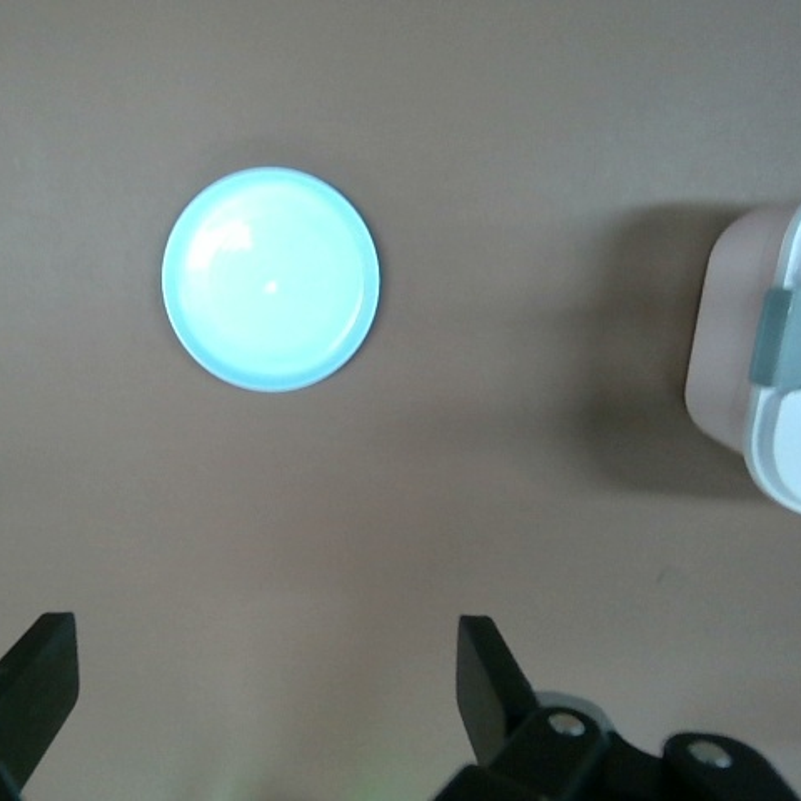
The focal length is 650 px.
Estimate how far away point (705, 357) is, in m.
0.525
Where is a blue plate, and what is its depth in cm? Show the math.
Position in the image: (271, 271)
Edge pixels: (270, 167), (270, 391)
Apparent span = 391 − 167 = 224 px
True span ≈ 18.8 cm
Depth = focal length × true span / apparent span = 650 × 18.8 / 224 = 54.6 cm
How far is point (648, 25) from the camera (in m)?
0.512
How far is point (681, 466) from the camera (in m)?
0.588
